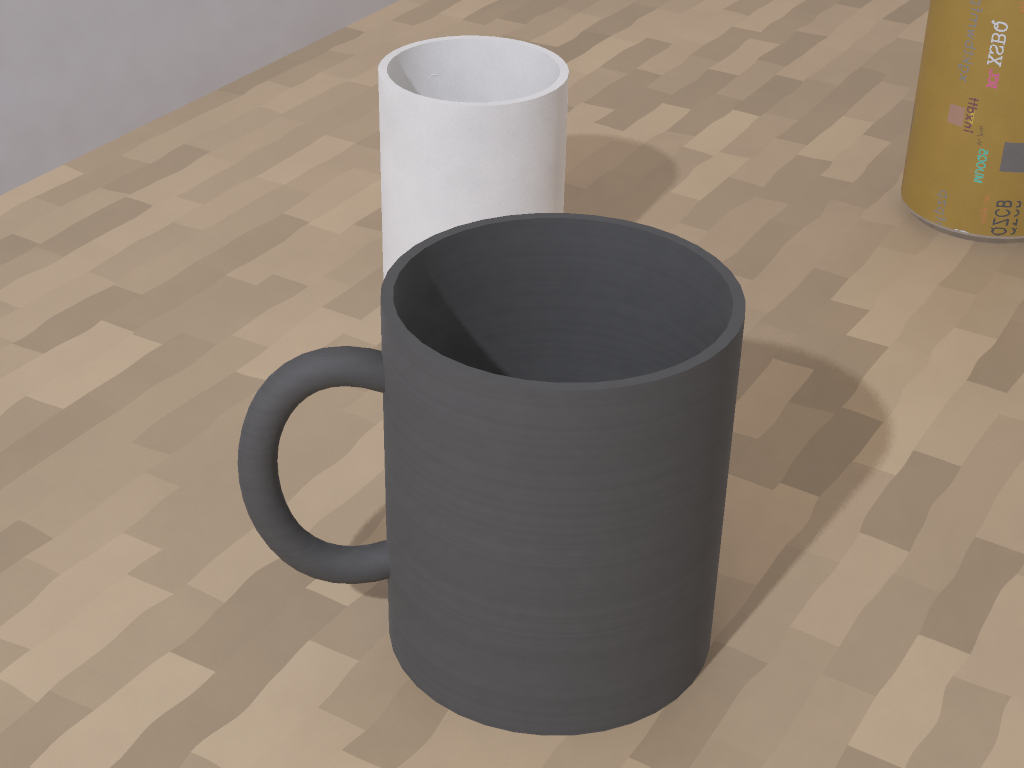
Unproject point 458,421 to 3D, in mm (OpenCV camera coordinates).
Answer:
(-12, 9, 378)

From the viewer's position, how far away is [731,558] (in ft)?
1.58

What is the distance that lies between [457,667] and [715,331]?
0.349 feet

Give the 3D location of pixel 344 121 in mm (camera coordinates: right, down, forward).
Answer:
(-75, -118, 747)

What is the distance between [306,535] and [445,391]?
7.6 cm

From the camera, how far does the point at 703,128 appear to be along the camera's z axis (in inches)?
29.44

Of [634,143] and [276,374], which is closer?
[276,374]

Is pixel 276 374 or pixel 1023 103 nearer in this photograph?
pixel 276 374

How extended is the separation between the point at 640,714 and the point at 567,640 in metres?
0.04

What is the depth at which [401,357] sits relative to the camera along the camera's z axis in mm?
386

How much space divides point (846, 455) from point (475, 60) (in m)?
0.20

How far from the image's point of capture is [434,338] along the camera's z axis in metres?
0.44

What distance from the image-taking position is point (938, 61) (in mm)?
634

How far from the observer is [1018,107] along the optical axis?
2.041ft

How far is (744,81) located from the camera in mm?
797

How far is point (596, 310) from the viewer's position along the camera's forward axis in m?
0.45

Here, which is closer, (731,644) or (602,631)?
(602,631)
